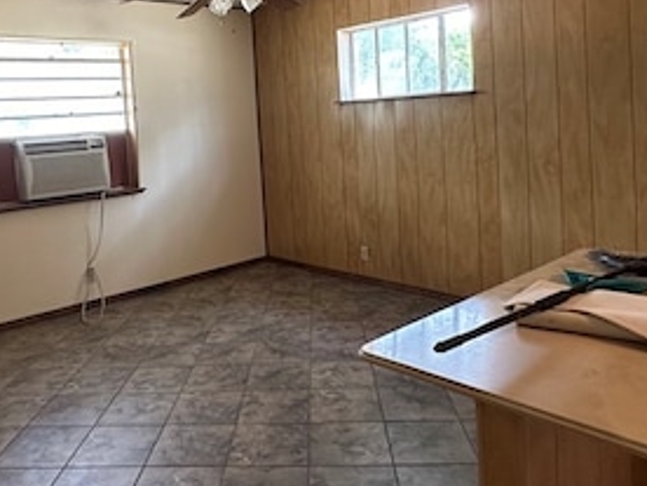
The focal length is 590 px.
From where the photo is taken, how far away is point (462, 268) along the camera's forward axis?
13.7 ft

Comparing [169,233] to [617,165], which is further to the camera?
[169,233]

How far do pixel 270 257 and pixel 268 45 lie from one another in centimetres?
193

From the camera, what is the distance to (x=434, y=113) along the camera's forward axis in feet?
13.3

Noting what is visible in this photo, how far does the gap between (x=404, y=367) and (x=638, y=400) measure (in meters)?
0.43

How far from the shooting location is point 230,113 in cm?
505

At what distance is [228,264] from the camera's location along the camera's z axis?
5.26m

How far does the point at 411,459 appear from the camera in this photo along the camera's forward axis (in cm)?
248

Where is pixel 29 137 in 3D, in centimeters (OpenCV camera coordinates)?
(-207, -75, 387)

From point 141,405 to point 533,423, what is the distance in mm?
2033

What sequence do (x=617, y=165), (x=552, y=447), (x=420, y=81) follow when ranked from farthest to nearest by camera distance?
1. (x=420, y=81)
2. (x=617, y=165)
3. (x=552, y=447)

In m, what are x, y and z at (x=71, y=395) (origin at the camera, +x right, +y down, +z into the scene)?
(-1.29, 0.74, 3.04)

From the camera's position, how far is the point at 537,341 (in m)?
1.46

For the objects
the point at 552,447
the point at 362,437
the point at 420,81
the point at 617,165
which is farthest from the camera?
the point at 420,81

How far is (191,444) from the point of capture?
102 inches

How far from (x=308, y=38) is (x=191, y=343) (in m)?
2.54

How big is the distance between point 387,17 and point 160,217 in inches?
92.4

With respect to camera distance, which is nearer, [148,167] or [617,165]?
[617,165]

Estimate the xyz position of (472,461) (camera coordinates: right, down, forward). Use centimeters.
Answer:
(54, 78, 247)

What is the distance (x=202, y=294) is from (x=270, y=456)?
232 centimetres

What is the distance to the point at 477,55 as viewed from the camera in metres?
3.74

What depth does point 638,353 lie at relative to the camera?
1364mm
